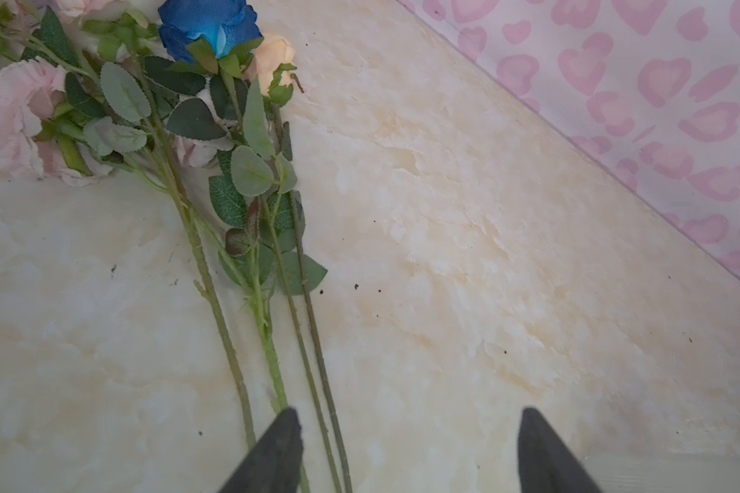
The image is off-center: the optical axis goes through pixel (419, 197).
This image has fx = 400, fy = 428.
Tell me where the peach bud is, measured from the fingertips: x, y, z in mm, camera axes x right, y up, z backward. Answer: [-110, 161, -241]
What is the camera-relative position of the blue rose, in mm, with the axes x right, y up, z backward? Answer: [-130, 115, -269]
